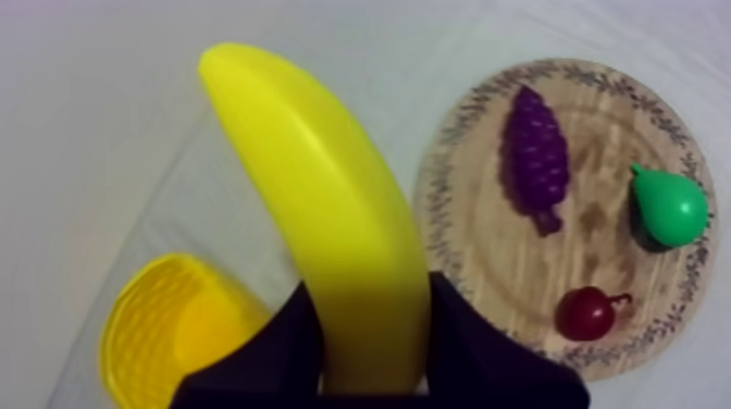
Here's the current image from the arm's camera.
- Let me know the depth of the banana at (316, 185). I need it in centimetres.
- approx. 9.6 centimetres
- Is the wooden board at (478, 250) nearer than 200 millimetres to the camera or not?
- no
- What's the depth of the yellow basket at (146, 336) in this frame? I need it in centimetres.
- approx. 40.2 centimetres
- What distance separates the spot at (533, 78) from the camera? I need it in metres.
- approx. 0.411 metres
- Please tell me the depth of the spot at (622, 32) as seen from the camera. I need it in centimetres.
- approx. 40.0 centimetres
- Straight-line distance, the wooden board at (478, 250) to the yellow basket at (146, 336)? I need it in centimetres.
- approx. 36.5 centimetres
